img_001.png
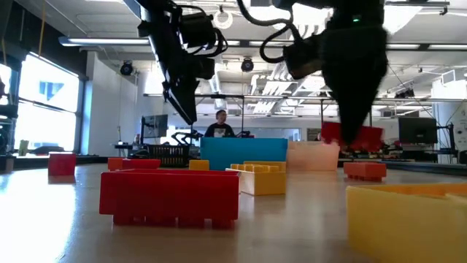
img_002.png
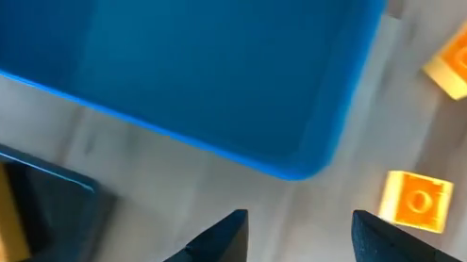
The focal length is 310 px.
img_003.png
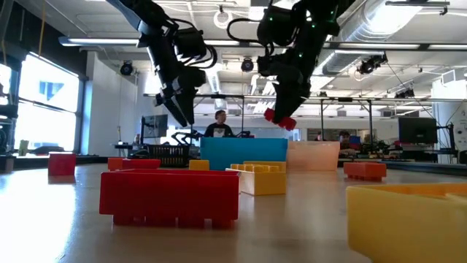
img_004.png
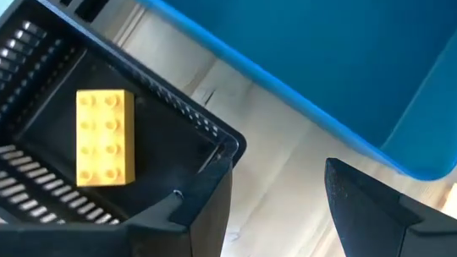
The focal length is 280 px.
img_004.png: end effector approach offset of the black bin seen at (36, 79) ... 8.9cm
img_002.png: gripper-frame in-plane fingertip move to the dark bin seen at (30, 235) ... 17.3cm to the left, 5.2cm down
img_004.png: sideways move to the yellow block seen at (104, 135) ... 11.4cm to the left
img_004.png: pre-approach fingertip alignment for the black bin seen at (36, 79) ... 16.3cm to the left, 2.1cm up
